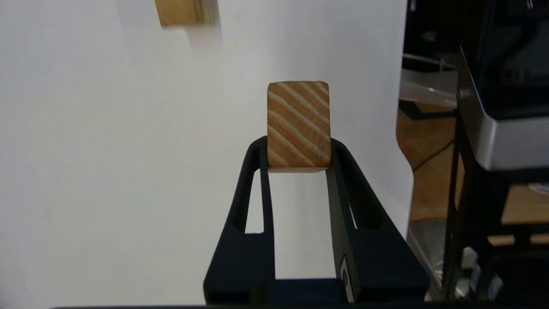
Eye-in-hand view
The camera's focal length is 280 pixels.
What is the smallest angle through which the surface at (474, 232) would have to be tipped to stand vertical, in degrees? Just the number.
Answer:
84
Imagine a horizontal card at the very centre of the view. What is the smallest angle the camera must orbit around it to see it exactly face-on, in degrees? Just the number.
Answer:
24
